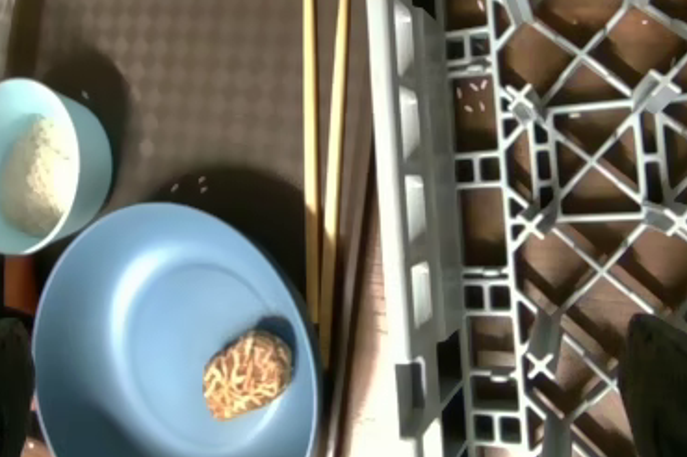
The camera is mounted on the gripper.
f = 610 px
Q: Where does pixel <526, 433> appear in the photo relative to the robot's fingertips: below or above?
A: Below.
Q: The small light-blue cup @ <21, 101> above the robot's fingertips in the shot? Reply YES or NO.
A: YES.
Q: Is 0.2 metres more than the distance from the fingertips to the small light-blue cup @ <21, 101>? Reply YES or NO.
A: NO.
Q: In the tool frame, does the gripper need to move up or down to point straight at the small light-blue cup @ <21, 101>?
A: Down.
